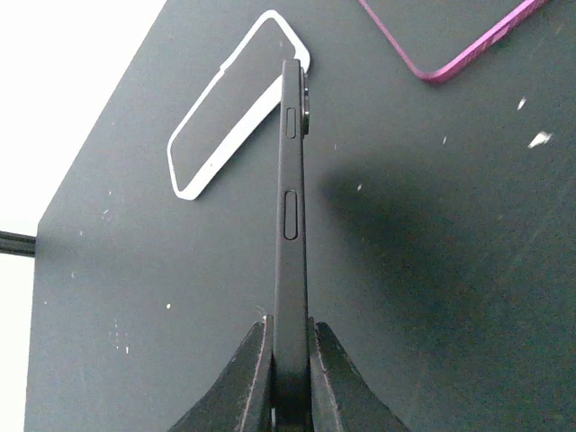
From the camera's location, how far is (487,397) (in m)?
0.13

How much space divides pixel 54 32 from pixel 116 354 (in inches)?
16.18

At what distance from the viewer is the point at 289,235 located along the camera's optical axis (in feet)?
0.30

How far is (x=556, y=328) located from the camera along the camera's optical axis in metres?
0.12

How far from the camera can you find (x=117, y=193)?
415 mm

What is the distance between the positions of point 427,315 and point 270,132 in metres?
0.16

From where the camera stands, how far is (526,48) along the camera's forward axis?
14.6cm

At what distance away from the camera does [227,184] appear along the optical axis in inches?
10.54

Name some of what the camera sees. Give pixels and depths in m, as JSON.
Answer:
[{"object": "black phone", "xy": [290, 207], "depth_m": 0.097}]

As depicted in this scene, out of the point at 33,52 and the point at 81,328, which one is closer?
the point at 81,328

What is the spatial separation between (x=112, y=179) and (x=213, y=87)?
0.22 m

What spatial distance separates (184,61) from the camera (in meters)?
0.38

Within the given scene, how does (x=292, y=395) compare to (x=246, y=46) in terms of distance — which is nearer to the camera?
(x=292, y=395)

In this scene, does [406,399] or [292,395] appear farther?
[406,399]

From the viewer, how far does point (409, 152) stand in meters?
0.17

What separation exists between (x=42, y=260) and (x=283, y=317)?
63.2 centimetres

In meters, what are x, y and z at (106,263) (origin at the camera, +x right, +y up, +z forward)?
(-0.201, -0.049, 0.387)

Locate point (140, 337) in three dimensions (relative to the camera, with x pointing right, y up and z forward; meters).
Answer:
(-0.127, -0.103, 0.302)
